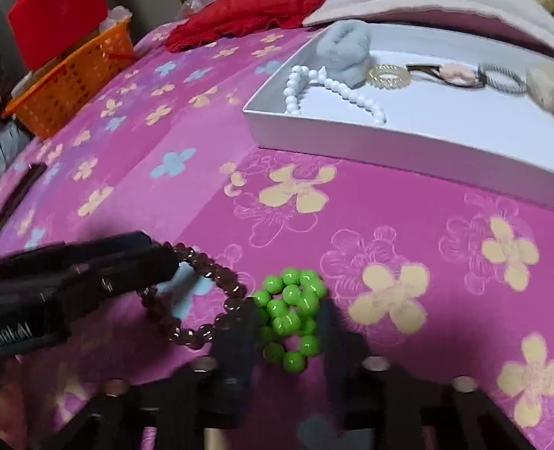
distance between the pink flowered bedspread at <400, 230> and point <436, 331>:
2.2 in.
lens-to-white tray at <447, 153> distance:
5.4 in.
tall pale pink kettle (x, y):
Not in the image.
